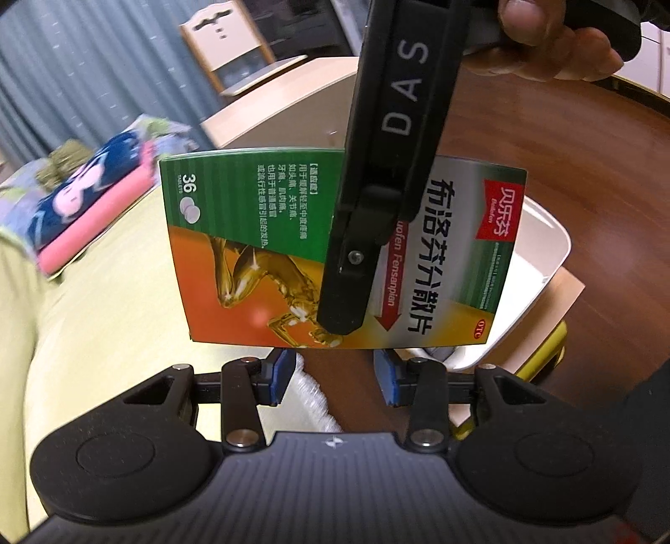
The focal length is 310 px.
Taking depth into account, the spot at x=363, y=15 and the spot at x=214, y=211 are 249.2 centimeters apart.
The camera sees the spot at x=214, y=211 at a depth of 9.3 centimeters.
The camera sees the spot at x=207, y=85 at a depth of 149.1 centimeters.
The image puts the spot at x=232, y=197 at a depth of 9.1 centimeters.
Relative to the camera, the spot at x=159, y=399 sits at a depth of 7.8 centimeters.
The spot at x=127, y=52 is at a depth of 112.6 centimeters.
